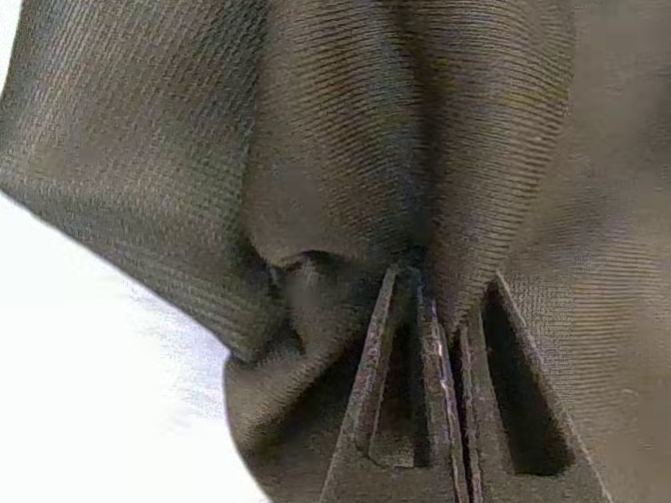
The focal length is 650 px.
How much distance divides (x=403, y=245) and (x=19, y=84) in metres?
0.083

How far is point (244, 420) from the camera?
15.1 centimetres

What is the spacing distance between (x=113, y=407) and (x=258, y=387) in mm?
36

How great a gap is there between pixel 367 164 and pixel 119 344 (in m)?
0.072

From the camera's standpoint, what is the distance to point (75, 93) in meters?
0.134

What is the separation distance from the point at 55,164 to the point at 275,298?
2.10 inches

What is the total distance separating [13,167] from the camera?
13.7 centimetres

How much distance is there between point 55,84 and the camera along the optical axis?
0.438 feet

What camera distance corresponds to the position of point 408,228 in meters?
0.136

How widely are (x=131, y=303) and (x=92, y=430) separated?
0.033 meters

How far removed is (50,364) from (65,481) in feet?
0.102

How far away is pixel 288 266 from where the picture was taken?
0.474 ft

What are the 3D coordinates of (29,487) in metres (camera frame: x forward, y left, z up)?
(0.157, 0.074, -0.057)

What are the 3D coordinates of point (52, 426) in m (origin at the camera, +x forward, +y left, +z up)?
(0.154, 0.066, -0.041)

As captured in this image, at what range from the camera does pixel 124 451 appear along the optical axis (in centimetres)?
16.0

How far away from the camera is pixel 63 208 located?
14.0 cm

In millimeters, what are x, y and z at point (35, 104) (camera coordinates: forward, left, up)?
(135, 59, 29)

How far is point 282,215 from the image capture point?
0.137 metres
